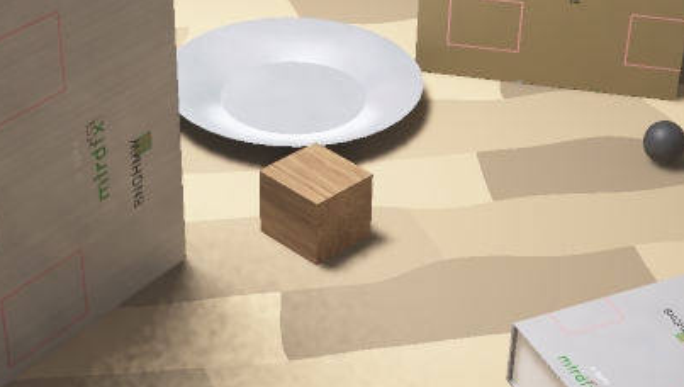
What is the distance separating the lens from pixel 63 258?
2.339ft

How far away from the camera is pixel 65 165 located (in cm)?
69.0

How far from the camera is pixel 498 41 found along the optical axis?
948 millimetres

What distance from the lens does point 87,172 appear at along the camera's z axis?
0.705m

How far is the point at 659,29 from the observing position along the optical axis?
92.2 cm

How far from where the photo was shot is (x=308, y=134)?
0.892 m

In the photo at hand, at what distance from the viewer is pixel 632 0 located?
91.5 centimetres

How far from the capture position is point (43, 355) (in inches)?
28.60

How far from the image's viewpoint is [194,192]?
849 mm

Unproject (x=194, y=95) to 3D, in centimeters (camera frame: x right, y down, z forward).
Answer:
(-9.0, -5.9, 91.6)
